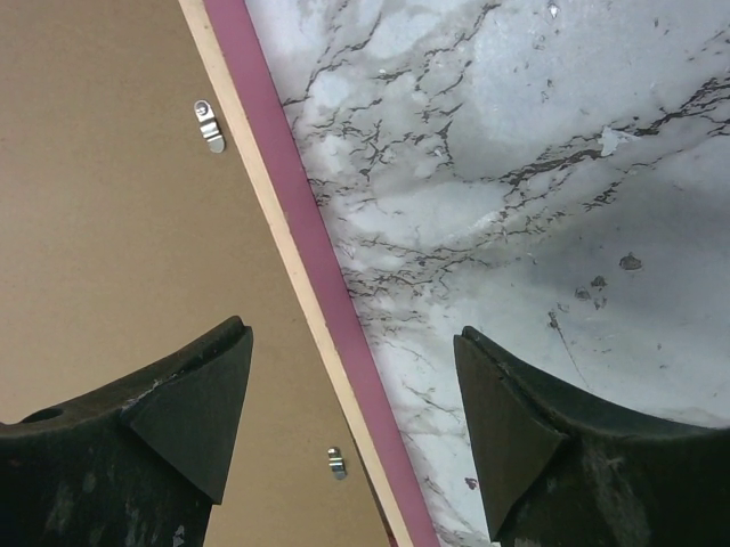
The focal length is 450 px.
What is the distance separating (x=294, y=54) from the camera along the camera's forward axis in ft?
0.597

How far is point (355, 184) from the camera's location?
0.193 metres

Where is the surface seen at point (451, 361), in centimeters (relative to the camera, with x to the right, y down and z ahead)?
(3.8, 3.9, 20.6)

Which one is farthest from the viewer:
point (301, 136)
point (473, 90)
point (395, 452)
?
point (395, 452)

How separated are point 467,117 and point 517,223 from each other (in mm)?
40

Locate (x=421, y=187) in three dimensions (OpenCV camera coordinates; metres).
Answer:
(0.020, -0.034, 0.172)

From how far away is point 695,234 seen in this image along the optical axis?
0.121 metres

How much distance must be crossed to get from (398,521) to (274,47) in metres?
0.265

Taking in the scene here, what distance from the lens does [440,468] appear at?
25.0 centimetres

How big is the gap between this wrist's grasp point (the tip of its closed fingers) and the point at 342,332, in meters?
0.080

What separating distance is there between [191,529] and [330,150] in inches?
5.79

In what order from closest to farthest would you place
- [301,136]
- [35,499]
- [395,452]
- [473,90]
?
[35,499] → [473,90] → [301,136] → [395,452]

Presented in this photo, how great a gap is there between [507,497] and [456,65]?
12.5 centimetres

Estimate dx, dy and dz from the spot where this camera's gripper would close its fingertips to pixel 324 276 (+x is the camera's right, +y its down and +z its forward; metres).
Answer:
(-0.016, -0.020, 0.070)

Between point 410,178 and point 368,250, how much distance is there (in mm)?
45

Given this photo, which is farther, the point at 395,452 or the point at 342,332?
the point at 395,452

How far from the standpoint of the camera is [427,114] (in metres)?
0.157

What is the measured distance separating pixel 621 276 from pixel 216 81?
0.173m

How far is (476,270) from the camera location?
6.85 inches

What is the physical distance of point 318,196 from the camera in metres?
0.212

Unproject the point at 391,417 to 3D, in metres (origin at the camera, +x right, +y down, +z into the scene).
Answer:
(0.013, 0.080, 0.254)

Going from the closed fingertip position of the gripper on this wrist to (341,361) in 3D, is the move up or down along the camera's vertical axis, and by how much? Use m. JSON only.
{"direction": "down", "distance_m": 0.024}

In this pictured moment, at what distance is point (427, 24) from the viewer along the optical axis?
0.466 feet

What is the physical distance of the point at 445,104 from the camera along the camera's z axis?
0.151 m

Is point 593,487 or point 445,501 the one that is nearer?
point 593,487

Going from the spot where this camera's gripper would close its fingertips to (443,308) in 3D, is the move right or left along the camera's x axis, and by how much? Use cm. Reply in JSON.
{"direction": "right", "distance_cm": 3.8}

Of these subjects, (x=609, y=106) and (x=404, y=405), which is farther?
(x=404, y=405)
